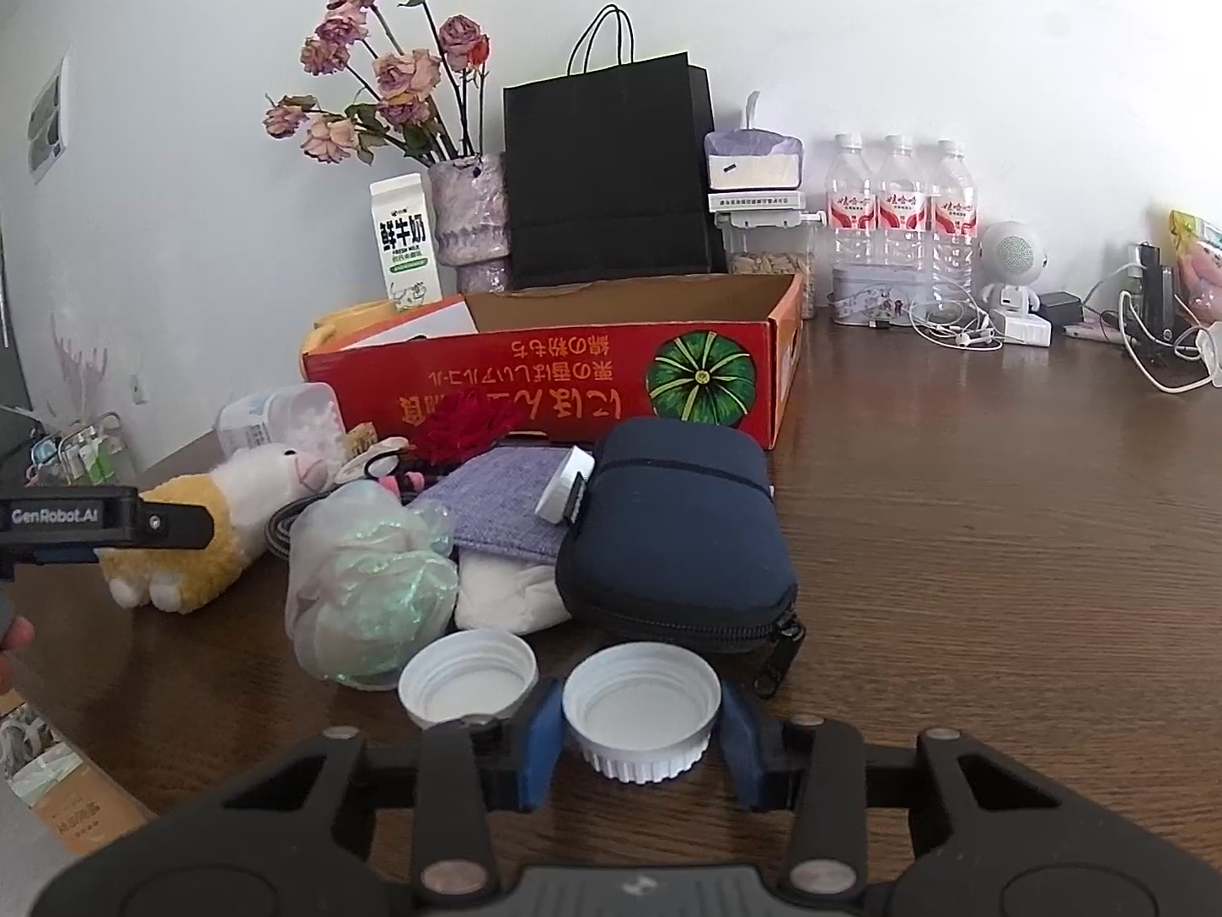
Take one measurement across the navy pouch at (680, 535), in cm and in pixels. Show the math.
Physical span ~ 7.4 cm
Edges: (580, 494), (796, 583)
Span in pixels = sqrt((796 - 580)**2 + (583 - 494)**2) = 234 px
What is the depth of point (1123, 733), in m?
0.14
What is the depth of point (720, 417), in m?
0.33
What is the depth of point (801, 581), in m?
0.23
